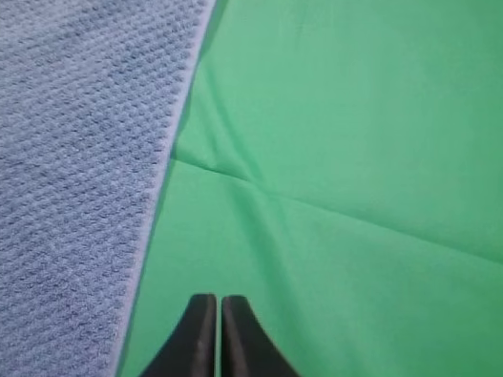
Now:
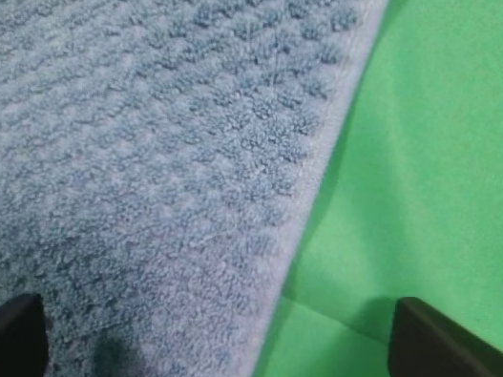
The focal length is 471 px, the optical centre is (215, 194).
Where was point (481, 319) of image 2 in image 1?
[247, 154]
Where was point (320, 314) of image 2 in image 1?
[186, 160]
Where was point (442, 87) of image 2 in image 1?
[222, 74]
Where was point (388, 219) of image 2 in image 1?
[209, 121]
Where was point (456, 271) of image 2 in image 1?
[235, 137]
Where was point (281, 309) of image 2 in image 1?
[171, 160]
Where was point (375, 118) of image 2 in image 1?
[200, 86]
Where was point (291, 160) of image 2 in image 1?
[170, 101]
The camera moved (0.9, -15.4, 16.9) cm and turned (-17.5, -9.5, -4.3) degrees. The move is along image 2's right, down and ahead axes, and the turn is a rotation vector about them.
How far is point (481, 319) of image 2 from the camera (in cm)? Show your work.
In image 1: (247, 154)
Lens distortion: small
Without the rotation = (247, 154) rotated by (17.5, 9.5, 4.3) degrees = (342, 3)
Disparity in y = 3 - 319 = -316 px
Pixels from centre = 3 - 194 = -191 px
Depth = (focal length * move down - pixels from centre * move ahead) / disparity = (471 * (-15.4) - (-191) * 16.9) / (-316) = (-7253.4 - (-3227.9)) / (-316) = -4025.5 / (-316) = 12.7 cm
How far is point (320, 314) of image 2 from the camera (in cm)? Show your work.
In image 1: (186, 160)
Lens distortion: small
Without the rotation = (186, 160) rotated by (17.5, 9.5, 4.3) degrees = (274, 7)
Disparity in y = 7 - 314 = -307 px
Pixels from centre = 7 - 194 = -187 px
Depth = (focal length * move down - pixels from centre * move ahead) / disparity = (471 * (-15.4) - (-187) * 16.9) / (-307) = (-7253.4 - (-3160.3)) / (-307) = -4093.1 / (-307) = 13.3 cm
